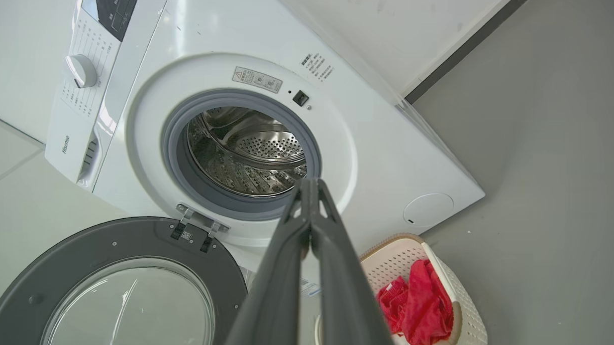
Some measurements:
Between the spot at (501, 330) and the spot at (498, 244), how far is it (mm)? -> ~164 mm
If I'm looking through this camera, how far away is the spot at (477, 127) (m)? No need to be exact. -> ~0.72 m
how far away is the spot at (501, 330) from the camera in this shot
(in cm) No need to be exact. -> ~43 cm
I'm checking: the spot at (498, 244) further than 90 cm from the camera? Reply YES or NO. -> NO
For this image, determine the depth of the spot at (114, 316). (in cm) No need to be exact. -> ~47 cm
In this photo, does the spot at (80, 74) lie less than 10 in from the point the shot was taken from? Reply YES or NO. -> NO
